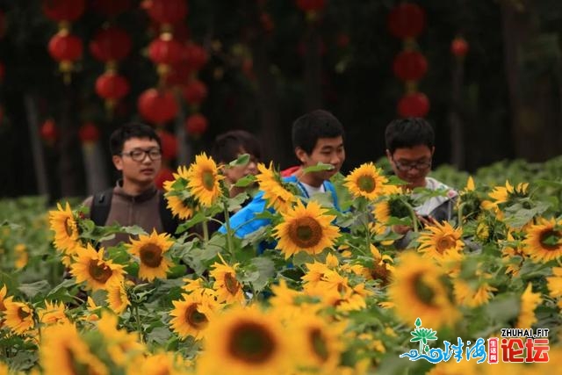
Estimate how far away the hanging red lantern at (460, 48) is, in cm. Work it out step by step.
Endpoints: (459, 36), (459, 56)
True span: about 24.0 cm
Span in pixels = 56 - 36 = 20 px
Focal length: about 2710 px
Depth = focal length * true span / span in pixels = 2710 * 24.0 / 20 = 3252.0 cm
